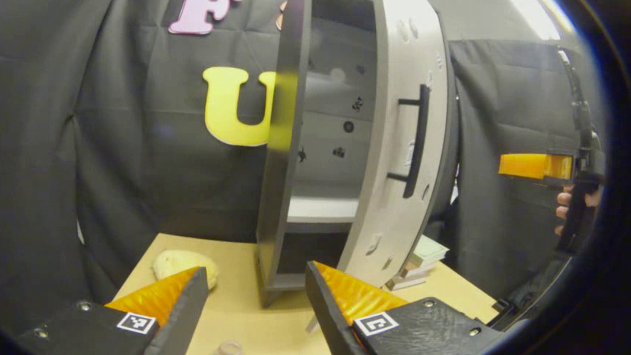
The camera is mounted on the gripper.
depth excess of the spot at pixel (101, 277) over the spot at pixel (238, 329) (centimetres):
20
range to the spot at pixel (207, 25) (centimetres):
67
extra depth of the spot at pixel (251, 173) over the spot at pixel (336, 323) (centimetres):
77
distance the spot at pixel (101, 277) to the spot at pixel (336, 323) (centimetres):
126
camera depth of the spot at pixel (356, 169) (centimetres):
84
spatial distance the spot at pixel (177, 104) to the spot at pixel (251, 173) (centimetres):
41
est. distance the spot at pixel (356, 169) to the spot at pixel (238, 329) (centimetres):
69
